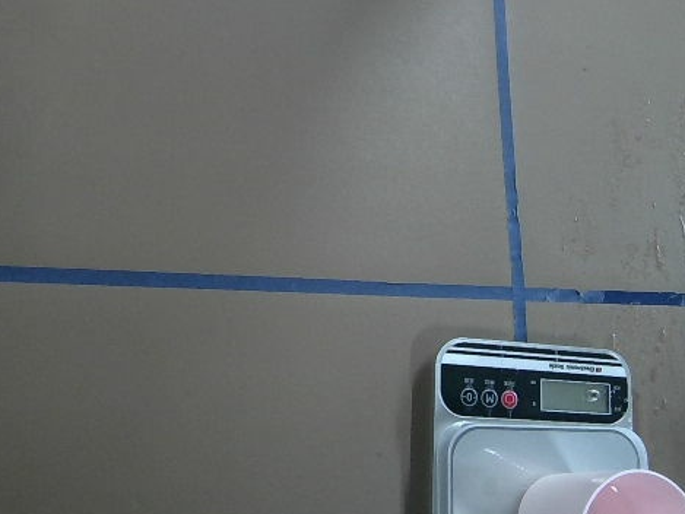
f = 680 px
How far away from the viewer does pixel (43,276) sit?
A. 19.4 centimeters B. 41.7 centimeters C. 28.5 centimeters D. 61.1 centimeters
B
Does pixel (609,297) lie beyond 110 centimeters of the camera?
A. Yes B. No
B
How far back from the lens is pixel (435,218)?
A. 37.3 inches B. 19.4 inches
B
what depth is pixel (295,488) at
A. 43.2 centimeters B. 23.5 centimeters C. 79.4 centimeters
A
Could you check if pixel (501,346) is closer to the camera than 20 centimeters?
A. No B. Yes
A
